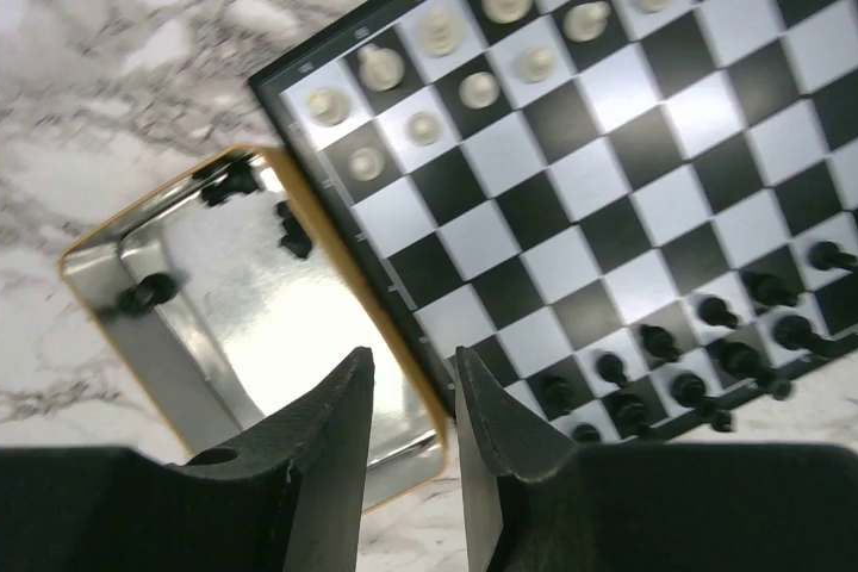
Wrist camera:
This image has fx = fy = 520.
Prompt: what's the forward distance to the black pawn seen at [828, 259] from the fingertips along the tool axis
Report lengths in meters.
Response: 0.101 m.

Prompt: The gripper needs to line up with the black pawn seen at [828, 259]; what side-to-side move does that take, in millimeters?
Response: Right 211 mm.

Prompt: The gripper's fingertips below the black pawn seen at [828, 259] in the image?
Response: Yes.

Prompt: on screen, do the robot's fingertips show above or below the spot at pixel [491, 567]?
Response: Above.

